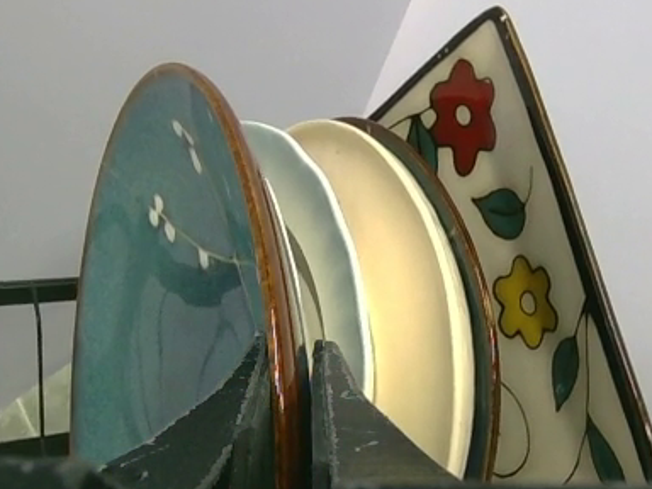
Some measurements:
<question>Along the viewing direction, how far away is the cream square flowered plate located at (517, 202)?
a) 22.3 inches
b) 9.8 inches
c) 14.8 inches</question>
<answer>b) 9.8 inches</answer>
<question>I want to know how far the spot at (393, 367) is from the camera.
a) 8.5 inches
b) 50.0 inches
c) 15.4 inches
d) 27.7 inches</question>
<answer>a) 8.5 inches</answer>
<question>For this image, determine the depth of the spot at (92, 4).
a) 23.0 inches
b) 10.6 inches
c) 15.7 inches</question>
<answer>c) 15.7 inches</answer>
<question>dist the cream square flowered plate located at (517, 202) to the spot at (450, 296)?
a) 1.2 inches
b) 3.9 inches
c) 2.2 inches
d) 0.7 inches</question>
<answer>c) 2.2 inches</answer>
